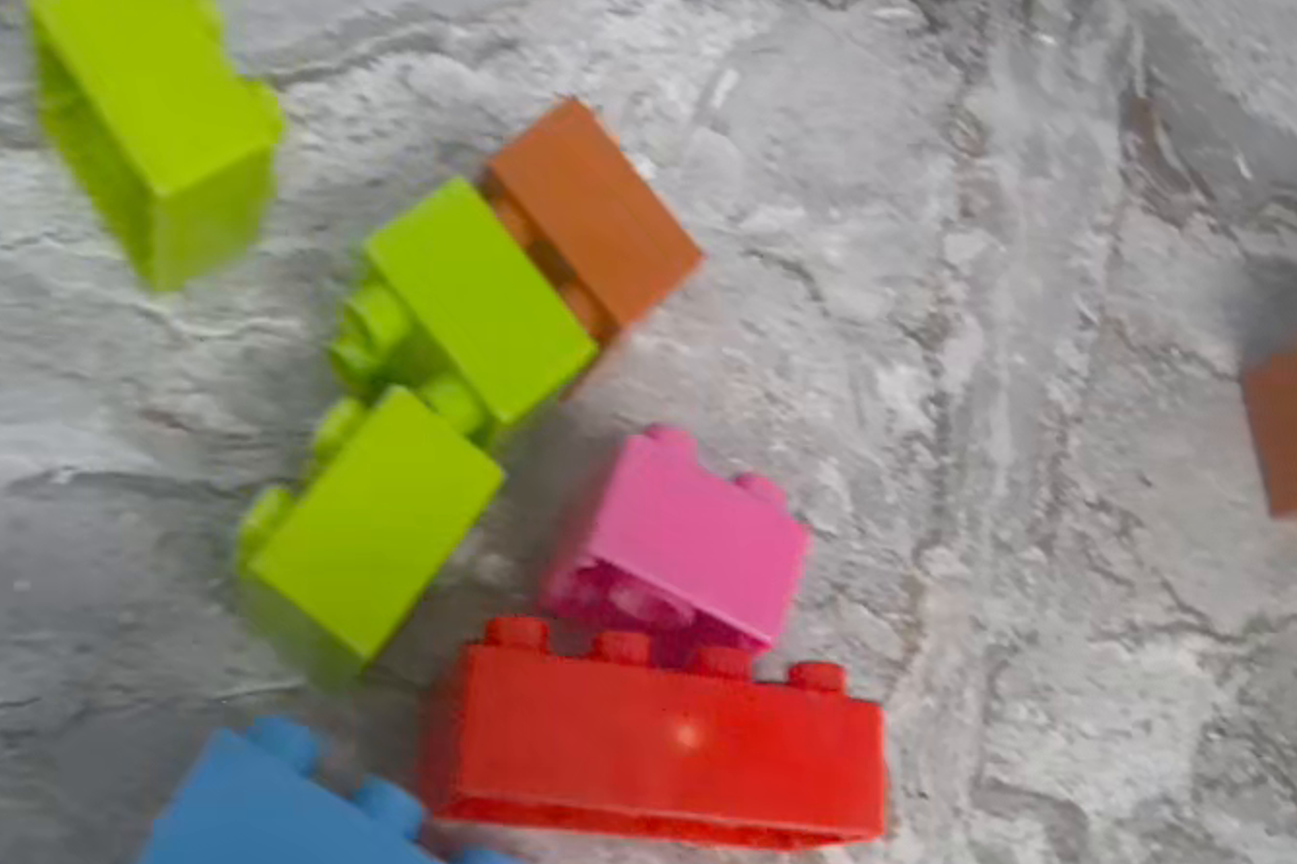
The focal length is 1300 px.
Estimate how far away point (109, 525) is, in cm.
19.1
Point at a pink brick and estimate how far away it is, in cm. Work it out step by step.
Position in the image: (688, 556)
Opposite edges: (583, 510), (794, 584)
Size in pixels = sqrt((794 - 583)^2 + (584 - 510)^2) = 224 px
True size: about 3.3 cm
Distance = focal length * true size / size in pixels = 1300 * 3.3 / 224 = 19.2 cm
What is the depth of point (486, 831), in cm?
20.0
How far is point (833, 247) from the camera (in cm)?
25.1
